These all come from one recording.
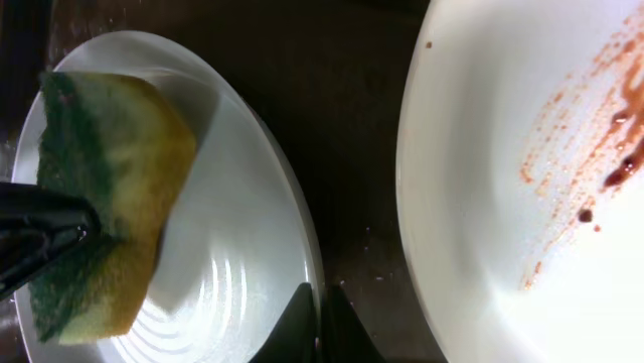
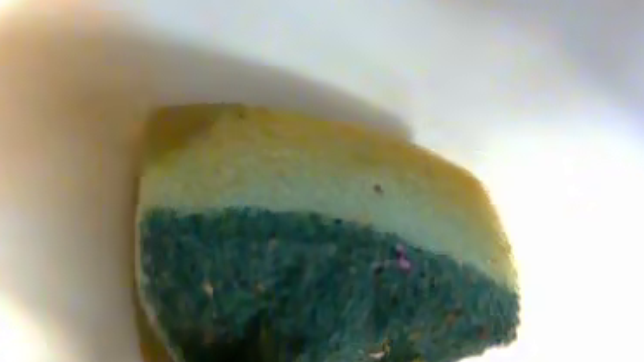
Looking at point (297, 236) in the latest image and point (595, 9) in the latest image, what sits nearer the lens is point (297, 236) in the latest image.
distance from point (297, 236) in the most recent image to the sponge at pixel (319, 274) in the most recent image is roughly 0.3 in
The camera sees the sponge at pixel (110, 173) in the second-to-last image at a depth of 4.6 in.
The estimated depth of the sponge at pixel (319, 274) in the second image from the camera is 3.3 in.
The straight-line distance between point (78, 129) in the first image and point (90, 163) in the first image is 0.5 in.
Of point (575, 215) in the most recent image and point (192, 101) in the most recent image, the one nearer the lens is point (192, 101) in the most recent image.
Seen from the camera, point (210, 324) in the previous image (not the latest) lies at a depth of 5.4 in.
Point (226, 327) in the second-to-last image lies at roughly 5.3 in from the camera.
